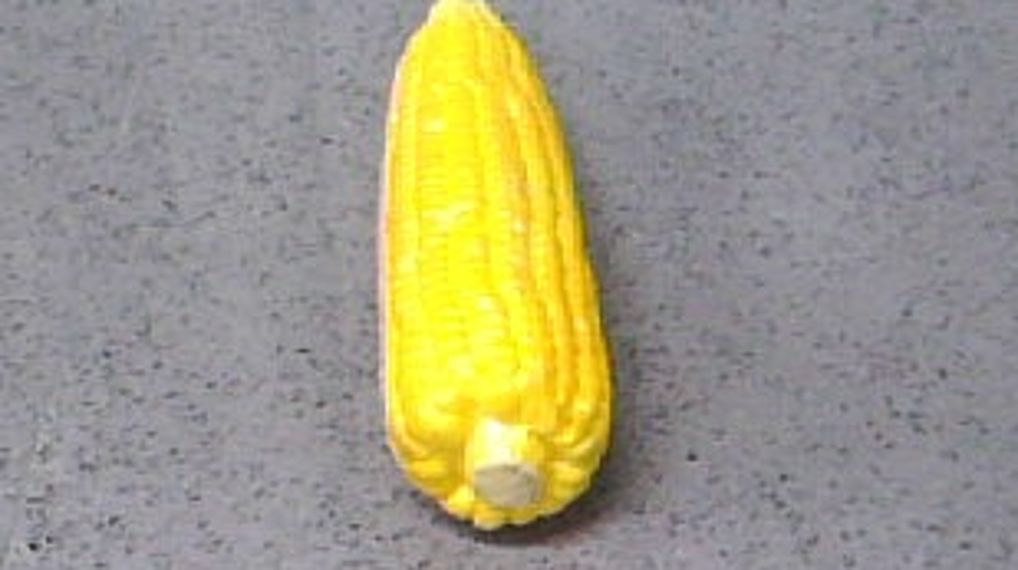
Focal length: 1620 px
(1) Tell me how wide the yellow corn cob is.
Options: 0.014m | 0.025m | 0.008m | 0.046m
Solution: 0.046m
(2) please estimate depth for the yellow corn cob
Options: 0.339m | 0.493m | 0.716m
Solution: 0.339m
